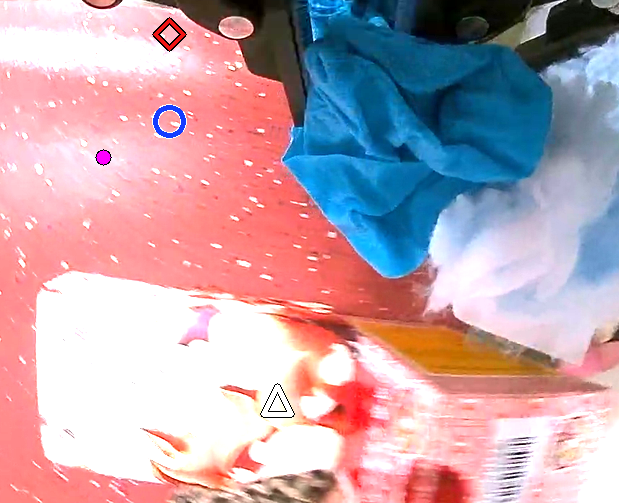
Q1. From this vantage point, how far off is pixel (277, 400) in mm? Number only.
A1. 182

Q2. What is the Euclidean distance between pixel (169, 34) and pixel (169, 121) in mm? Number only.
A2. 54

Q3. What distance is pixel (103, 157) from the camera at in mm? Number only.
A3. 229

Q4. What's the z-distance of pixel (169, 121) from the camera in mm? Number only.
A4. 234

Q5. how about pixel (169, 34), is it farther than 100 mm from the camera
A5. yes

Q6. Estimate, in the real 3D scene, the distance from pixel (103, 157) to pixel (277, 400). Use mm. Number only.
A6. 160

